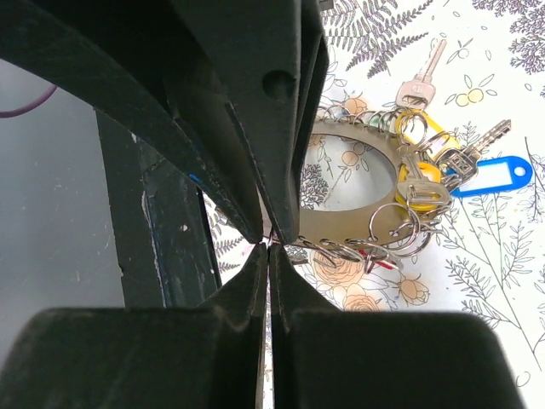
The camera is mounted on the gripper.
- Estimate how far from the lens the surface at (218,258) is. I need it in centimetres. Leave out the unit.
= 30.0
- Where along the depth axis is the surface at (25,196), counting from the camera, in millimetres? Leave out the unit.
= 457
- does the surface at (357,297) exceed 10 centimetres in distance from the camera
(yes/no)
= Yes
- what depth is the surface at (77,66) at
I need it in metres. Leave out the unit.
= 0.068
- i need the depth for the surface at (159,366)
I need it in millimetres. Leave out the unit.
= 30
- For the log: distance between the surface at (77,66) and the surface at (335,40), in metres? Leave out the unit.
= 0.245
